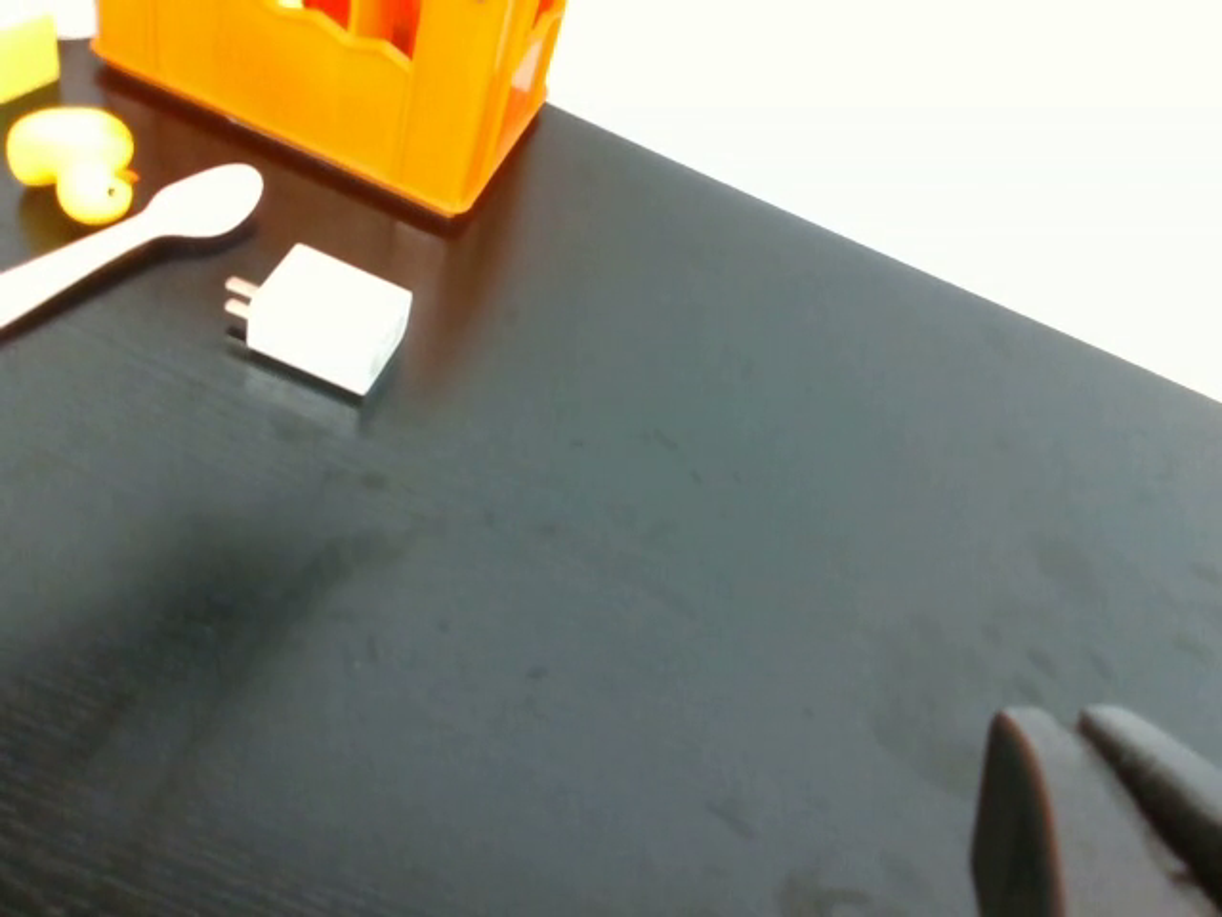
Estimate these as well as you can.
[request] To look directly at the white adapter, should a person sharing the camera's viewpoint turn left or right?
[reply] Left
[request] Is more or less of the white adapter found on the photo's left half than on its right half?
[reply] More
